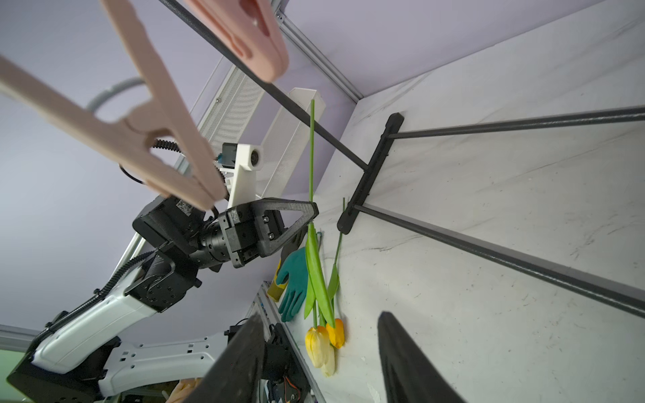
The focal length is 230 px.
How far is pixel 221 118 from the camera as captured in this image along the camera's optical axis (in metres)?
0.598

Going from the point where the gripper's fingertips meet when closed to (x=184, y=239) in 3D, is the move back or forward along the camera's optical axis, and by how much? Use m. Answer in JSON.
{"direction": "forward", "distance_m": 0.195}

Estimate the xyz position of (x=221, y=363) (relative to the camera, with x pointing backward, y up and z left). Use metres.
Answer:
(-0.068, -0.047, 0.029)

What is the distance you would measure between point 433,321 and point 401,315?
51mm

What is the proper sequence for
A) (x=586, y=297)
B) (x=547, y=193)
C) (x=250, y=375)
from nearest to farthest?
1. (x=250, y=375)
2. (x=586, y=297)
3. (x=547, y=193)

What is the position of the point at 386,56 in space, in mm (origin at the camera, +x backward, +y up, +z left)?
(-642, 372, -193)

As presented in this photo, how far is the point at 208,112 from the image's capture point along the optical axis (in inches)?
24.98

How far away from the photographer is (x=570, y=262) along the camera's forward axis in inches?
9.43

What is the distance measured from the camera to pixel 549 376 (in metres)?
0.218

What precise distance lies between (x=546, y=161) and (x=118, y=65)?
871mm

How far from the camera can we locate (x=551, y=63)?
0.343m

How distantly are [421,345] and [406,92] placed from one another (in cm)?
55.7

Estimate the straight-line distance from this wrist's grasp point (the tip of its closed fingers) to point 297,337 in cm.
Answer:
51.3

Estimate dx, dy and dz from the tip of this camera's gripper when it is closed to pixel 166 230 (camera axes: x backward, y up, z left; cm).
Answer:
(-18.3, 1.2, 18.9)

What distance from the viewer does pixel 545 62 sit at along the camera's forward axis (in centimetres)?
35.1

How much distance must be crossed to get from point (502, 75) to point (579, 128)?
0.563 feet

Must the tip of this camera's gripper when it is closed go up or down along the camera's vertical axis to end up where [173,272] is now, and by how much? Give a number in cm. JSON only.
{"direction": "down", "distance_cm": 4.3}

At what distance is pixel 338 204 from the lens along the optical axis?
64.4 cm

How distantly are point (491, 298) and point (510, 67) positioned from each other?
0.370 m

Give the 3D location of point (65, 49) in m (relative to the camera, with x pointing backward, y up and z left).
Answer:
(-0.511, 0.311, 0.575)

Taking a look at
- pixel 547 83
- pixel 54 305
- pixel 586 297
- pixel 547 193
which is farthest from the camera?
pixel 54 305

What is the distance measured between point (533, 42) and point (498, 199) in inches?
10.91

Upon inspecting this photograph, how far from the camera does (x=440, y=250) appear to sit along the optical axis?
354 millimetres

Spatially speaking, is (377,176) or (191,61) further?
(191,61)

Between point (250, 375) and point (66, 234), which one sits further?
point (66, 234)

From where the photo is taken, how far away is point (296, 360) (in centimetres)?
49.2

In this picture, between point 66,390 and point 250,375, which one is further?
point 66,390
